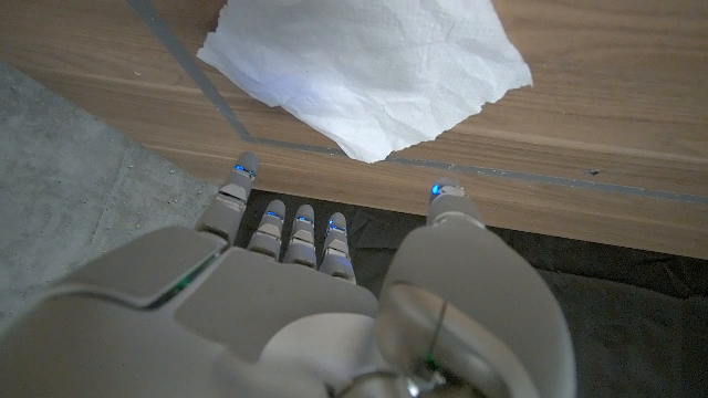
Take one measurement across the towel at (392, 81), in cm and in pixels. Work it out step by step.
Physical size ≈ 23.7 cm
Edge pixels: (232, 81), (532, 81)
Size in pixels = 532 - 232 = 300 px
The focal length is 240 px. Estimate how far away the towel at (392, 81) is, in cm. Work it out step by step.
Distance from the camera = focal length * physical size / size in pixels = 240 * 23.7 / 300 = 19.0 cm
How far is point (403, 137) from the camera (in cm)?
26.2
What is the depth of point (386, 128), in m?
0.252
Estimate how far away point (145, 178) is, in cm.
44.5
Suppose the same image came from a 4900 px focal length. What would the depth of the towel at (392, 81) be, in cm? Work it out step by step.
Distance from the camera = focal length * physical size / size in pixels = 4900 * 23.7 / 300 = 387.1 cm
